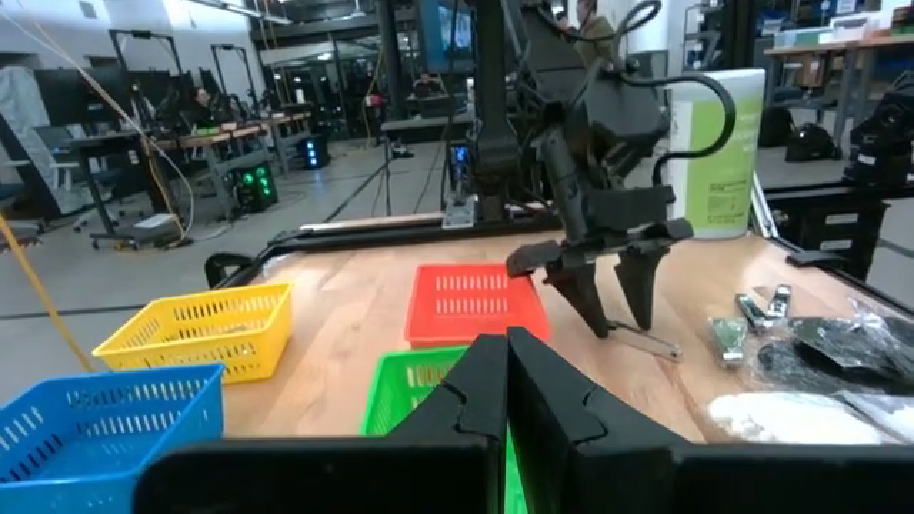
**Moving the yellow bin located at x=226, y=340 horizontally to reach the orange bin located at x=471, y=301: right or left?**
Right

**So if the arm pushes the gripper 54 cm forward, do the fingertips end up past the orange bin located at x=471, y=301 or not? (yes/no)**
Yes

